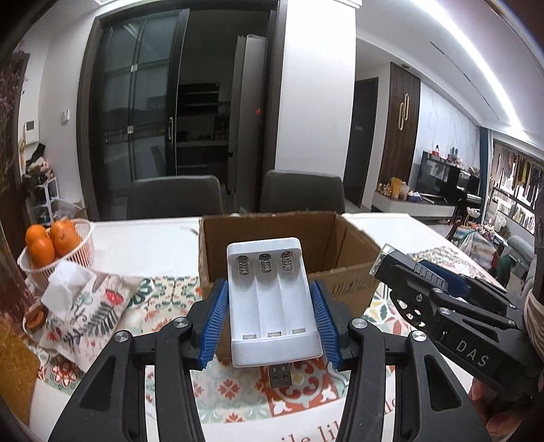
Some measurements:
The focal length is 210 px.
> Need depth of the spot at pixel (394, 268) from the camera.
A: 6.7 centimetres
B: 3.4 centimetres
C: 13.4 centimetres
C
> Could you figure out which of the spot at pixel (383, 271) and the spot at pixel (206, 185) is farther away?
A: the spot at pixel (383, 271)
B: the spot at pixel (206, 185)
B
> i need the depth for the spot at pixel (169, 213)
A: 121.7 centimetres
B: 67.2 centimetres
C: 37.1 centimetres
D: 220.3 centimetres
B
